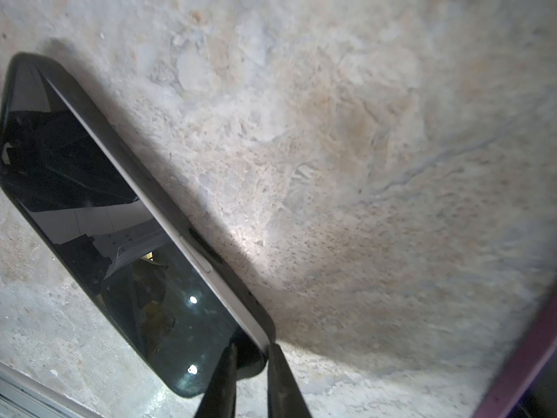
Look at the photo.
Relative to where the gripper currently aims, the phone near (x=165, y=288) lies 35 mm to the left and 18 mm up.
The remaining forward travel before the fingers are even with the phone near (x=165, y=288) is 20 mm.
